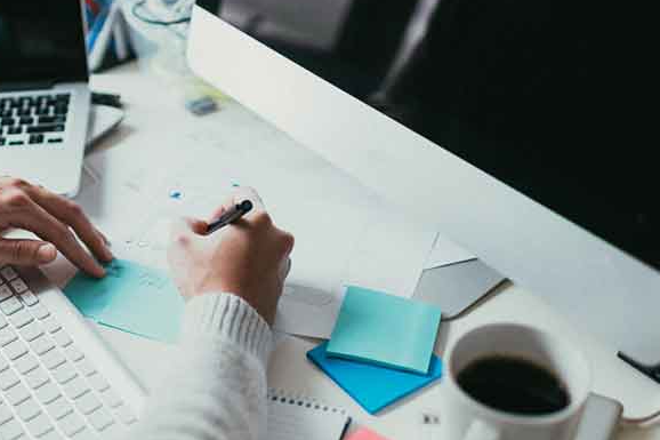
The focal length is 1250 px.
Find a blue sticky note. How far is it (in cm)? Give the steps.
Location: (372, 378)
Opposite edges: (306, 356), (437, 378)
Size in pixels = sqrt((437 - 306)^2 + (378 - 356)^2) = 133 px
Real size ≈ 9.9 cm
Distance from the camera = focal length * real size / size in pixels = 1250 * 9.9 / 133 = 93.0 cm
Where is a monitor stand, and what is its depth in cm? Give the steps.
Location: (457, 286)
Opposite edges: (412, 296), (502, 276)
Size in pixels = sqrt((502 - 412)^2 + (296 - 276)^2) = 92 px
Real size ≈ 7.5 cm
Distance from the camera = focal length * real size / size in pixels = 1250 * 7.5 / 92 = 101.9 cm
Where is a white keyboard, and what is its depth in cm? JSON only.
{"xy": [24, 368], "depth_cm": 93.4}
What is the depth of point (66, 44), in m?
1.280
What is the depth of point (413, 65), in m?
0.950
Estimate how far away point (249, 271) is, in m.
0.962
